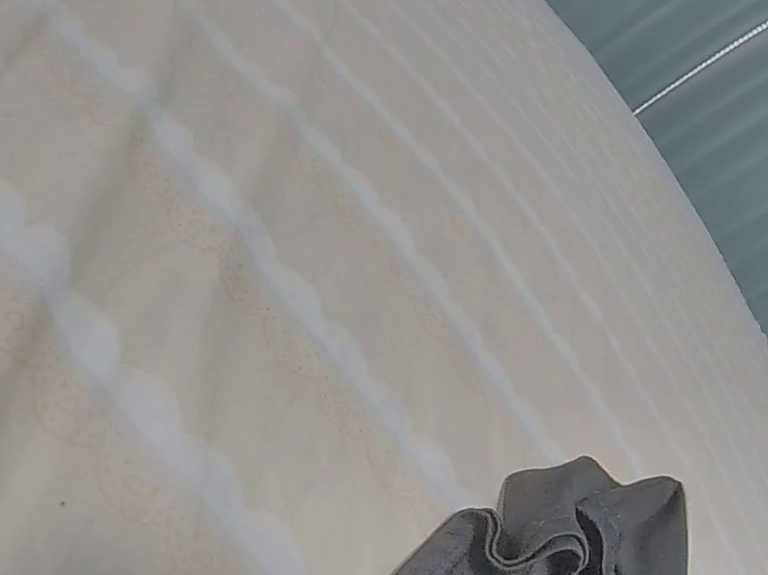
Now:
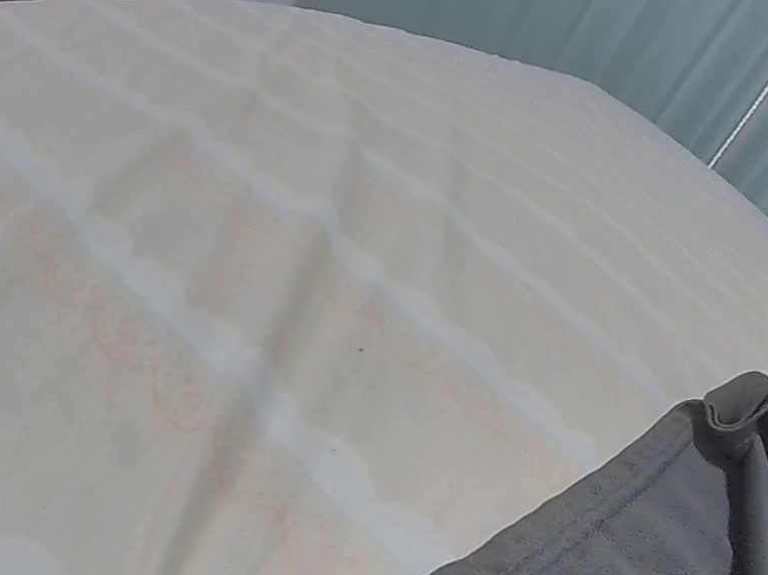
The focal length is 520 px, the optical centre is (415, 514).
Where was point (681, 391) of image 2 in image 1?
[477, 483]
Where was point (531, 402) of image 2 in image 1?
[271, 545]
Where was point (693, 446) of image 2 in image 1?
[463, 565]
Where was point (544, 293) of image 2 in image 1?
[337, 353]
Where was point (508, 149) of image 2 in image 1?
[377, 95]
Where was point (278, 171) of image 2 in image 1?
[16, 170]
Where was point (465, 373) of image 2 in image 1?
[192, 517]
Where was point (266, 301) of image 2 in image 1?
out of view
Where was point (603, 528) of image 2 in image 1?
out of view
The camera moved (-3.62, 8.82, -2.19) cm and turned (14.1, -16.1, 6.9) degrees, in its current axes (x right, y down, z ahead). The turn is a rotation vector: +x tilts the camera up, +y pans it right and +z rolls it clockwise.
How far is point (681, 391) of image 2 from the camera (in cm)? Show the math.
Same point in image 1: (477, 483)
Lens distortion: too large to triangulate
Depth ≈ 22.5 cm
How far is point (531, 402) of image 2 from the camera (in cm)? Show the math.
Same point in image 1: (271, 545)
Lens distortion: small
Without the rotation = (271, 545) rotated by (-14.1, 16.1, -6.9) degrees = (430, 684)
Shift in y = 684 - 402 = 282 px
Pixels from centre = 684 - 514 = 170 px
Depth = (focal length · move down - pixels from centre · move ahead) / shift = (520 · 8.82 - 170 · (-2.19)) / 282 = (4586.4 - (-372.3)) / 282 = 4958.7 / 282 = 17.6 cm
